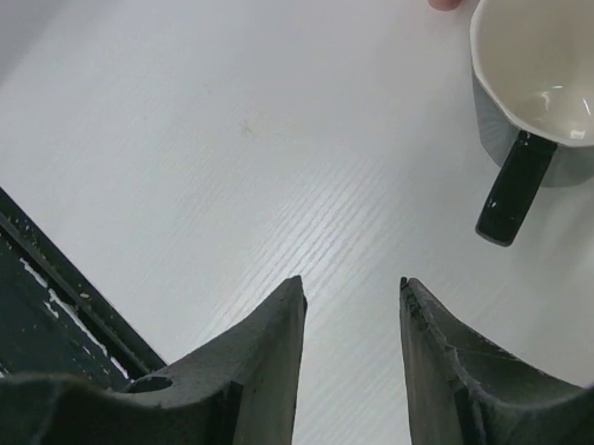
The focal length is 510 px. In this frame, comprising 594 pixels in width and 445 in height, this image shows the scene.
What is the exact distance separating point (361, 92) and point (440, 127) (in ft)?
0.175

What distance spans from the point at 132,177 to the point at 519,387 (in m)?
0.320

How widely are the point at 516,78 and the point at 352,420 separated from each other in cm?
20.0

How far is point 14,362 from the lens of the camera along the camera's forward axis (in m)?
0.352

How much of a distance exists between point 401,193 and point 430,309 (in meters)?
0.186

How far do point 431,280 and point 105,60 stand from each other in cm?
27.0

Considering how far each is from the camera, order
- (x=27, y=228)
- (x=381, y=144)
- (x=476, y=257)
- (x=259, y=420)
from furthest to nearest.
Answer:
(x=27, y=228) → (x=381, y=144) → (x=476, y=257) → (x=259, y=420)

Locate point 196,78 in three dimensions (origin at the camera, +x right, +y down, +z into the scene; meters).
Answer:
(-0.065, -0.095, 0.346)

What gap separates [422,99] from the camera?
0.294 metres

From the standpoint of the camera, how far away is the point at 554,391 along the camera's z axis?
0.064 metres

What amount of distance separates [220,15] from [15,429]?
0.349 meters

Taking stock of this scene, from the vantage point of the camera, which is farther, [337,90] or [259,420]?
[337,90]

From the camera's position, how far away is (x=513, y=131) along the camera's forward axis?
0.594 ft

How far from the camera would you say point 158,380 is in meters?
0.078

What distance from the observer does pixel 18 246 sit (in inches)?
14.55

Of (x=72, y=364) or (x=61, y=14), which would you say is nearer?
(x=72, y=364)

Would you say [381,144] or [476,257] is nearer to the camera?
[476,257]

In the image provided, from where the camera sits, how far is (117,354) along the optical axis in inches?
13.09

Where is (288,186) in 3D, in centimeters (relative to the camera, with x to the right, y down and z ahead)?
(-0.4, -2.2, 31.3)

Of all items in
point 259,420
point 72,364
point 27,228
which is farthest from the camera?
point 27,228

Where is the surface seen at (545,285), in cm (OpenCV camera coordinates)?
(13.2, 3.4, 25.6)

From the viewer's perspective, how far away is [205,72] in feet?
1.130

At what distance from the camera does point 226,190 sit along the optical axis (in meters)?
0.326
